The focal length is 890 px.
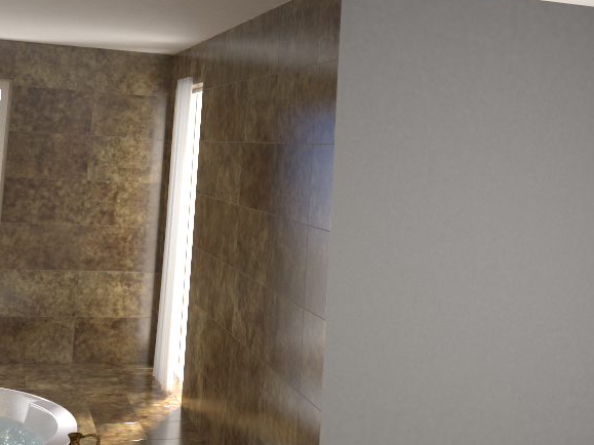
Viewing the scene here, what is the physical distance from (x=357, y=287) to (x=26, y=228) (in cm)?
401

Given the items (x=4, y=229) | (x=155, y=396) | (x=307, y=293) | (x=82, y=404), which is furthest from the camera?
(x=4, y=229)

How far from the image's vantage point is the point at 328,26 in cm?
380

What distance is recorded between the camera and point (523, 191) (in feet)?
13.2

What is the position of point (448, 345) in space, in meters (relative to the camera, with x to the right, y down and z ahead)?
(0.64, 0.50, 3.96)

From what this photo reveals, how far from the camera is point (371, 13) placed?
3.71 m

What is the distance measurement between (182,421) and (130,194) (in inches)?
80.9

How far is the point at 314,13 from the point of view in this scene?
3.99m

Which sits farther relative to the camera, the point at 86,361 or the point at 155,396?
the point at 86,361

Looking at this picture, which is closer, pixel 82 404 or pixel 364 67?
pixel 364 67

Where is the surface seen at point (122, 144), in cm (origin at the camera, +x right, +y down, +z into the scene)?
(-142, -63, 720)

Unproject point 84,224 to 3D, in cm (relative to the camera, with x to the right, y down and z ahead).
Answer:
(-170, 1, 717)

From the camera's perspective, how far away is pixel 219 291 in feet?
17.9

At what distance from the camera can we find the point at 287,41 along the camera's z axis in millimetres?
4349

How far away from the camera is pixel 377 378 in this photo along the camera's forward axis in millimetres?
3862

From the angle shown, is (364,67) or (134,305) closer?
(364,67)

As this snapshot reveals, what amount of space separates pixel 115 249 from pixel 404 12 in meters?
4.16

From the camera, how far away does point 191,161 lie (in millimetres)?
7163

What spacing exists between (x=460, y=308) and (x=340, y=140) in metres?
0.90

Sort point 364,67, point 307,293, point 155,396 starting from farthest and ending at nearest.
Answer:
point 155,396 > point 307,293 > point 364,67

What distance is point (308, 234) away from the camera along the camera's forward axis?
13.1ft

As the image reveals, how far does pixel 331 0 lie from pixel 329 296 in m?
1.25

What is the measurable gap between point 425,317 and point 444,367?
0.75 feet
